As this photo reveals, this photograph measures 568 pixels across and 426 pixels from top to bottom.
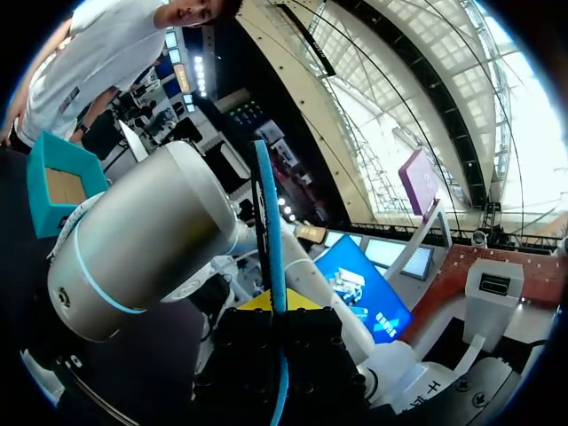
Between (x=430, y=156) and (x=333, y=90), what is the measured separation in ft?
12.597

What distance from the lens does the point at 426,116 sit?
3506 mm

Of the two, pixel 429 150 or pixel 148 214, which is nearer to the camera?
pixel 148 214

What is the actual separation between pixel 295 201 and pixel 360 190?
7.929ft

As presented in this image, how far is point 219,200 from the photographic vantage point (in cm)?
11.8

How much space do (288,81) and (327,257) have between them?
6380 mm

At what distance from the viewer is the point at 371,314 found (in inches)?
47.63

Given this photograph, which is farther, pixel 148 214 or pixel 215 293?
pixel 215 293

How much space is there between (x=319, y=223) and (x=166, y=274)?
6.750 meters

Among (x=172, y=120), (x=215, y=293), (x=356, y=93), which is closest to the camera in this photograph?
(x=215, y=293)

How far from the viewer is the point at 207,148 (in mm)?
6228

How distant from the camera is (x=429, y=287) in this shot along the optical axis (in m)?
1.779

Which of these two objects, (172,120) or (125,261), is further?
(172,120)

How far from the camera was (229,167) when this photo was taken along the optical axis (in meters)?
6.449

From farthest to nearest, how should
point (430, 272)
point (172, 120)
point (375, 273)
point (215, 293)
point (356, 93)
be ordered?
point (172, 120) > point (356, 93) > point (430, 272) > point (215, 293) > point (375, 273)

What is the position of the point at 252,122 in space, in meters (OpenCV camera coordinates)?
(-1.144, -3.618, 6.485)

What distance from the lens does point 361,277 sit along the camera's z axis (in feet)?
4.259

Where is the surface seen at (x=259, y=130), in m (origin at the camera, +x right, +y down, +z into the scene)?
(-0.864, -3.280, 6.556)

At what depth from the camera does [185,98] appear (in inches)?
221.62

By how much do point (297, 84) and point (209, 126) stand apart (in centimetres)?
364.0

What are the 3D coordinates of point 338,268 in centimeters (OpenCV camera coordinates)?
(42.0, 38.2, 132.8)

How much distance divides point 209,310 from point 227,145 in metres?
6.274

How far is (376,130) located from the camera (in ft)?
16.455
